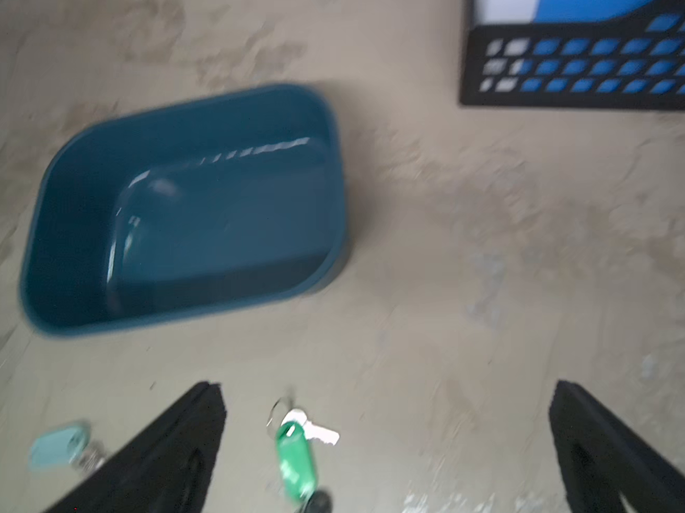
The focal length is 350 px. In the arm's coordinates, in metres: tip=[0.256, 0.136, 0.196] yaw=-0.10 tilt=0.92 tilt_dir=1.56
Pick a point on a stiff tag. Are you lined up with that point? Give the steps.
Stiff tag: at (294, 458)
Where the gripper would land if lowered straight down: (415, 397)
Error right in the picture: about -0.088 m
Error up in the picture: about -0.038 m
Picture right, in the arm's axes = (cos(yaw), sin(yaw)) = (cos(-0.10), sin(-0.10)) = (0.995, -0.100)
Picture up, in the arm's axes = (-sin(yaw), cos(yaw)) = (0.100, 0.995)
Move = error right * picture right + error up * picture up = -0.088 * (0.995, -0.100) + (-0.038) * (0.100, 0.995) = (-0.091, -0.029) m
Target = tip + move = (0.256, 0.136) + (-0.091, -0.029) = (0.165, 0.107) m
Length of the move = sqrt((-0.091)^2 + (-0.029)^2) = 0.096 m
Lined up (within 0.02 m)? 0.096 >= 0.02, so no
